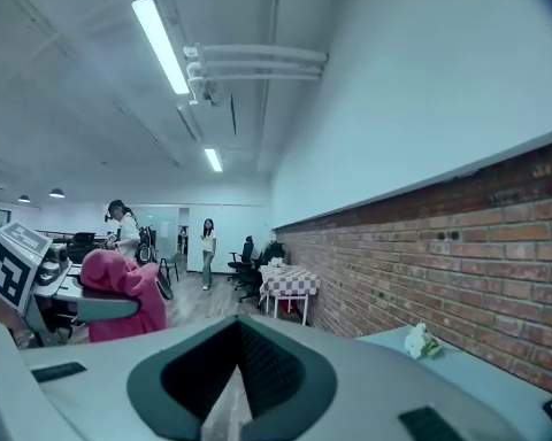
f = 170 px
In this image, the depth of the point at (280,265) is roughly 2.02 m.
The distance separating the cloth at (147,310) and the point at (274,276) is roughly 1.79 m.
distance from the point at (207,188) to the point at (97,134) is roughly 3.05 m
The point at (121,180) lies at a distance from the point at (280,265) of about 5.29 m.
